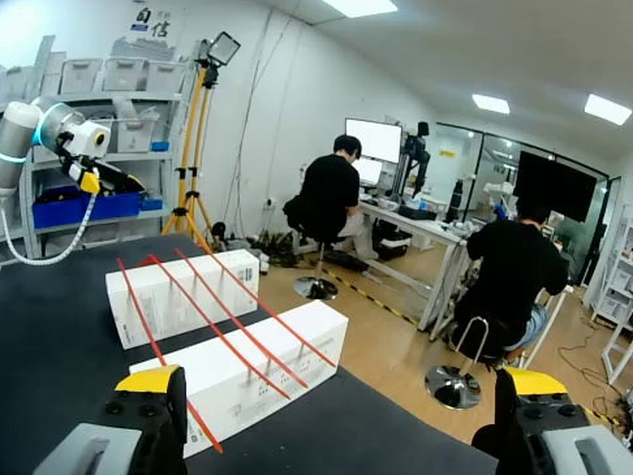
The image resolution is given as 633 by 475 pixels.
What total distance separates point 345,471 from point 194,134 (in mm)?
2536

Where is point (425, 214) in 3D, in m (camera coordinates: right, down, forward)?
(0.779, -0.176, 1.868)

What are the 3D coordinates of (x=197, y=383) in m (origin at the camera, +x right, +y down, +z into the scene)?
(-0.116, 0.134, 0.215)

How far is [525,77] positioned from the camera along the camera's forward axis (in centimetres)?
205.8

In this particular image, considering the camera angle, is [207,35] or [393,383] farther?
[207,35]

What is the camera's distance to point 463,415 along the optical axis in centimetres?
107.7

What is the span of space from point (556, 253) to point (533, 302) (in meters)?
0.274

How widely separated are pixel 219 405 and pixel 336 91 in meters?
3.675

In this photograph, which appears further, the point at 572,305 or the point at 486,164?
the point at 486,164

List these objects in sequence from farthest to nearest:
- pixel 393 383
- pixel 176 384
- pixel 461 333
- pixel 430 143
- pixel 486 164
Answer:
pixel 430 143 → pixel 486 164 → pixel 393 383 → pixel 461 333 → pixel 176 384

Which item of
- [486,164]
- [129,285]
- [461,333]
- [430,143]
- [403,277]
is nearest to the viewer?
[129,285]

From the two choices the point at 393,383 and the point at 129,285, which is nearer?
the point at 129,285

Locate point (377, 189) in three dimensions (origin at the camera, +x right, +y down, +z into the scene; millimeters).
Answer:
(532, -432, 2377)

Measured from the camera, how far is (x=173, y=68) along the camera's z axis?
1.455 meters

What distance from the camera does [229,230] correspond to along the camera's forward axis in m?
2.845

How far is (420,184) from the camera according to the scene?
3167 mm

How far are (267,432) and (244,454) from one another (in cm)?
4.5

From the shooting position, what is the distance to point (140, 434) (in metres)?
0.044

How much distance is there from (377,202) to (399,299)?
0.885 metres

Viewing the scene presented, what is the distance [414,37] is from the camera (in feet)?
7.605

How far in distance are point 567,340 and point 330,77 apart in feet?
13.468

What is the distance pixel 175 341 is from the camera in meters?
0.396

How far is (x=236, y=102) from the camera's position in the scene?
7.864 ft
